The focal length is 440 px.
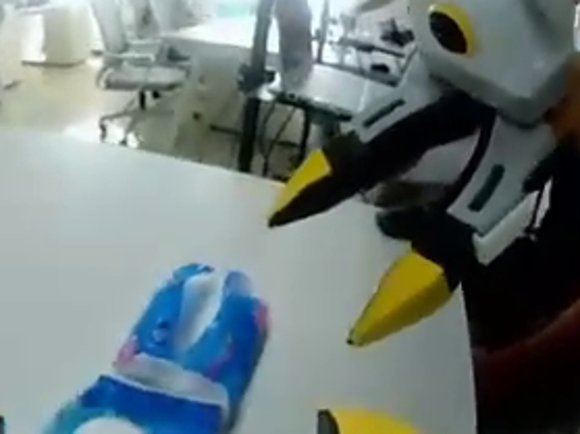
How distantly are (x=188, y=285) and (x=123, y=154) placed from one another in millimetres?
419

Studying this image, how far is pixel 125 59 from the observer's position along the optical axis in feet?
8.312

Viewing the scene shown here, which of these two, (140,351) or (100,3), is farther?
(100,3)

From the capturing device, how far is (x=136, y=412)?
271 mm

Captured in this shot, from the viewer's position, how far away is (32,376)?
0.301 meters

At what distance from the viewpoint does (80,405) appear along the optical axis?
0.261 metres

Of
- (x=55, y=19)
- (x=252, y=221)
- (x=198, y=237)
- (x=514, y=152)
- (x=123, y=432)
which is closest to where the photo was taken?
(x=514, y=152)

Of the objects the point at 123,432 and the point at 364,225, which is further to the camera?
the point at 364,225

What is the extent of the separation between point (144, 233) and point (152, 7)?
300.8 centimetres

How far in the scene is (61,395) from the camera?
11.67 inches

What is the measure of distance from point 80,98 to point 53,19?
1.351 metres

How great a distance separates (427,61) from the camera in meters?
0.214

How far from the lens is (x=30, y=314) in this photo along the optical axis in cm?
35.9

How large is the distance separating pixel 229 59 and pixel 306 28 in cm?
115.6

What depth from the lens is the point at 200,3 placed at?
3.486m

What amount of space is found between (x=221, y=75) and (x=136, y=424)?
2.655m

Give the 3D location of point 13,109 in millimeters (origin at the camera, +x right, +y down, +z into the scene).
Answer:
(-2071, -865, 2809)

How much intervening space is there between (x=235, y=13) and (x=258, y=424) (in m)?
4.063

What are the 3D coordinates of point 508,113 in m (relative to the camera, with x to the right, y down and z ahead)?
(0.104, -0.046, 0.182)

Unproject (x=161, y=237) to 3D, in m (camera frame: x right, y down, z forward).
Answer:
(-0.155, 0.025, 0.513)

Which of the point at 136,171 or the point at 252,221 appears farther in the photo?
the point at 136,171

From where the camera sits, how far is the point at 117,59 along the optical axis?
2.520 metres

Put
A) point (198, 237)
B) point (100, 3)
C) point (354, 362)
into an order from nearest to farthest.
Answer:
point (354, 362)
point (198, 237)
point (100, 3)
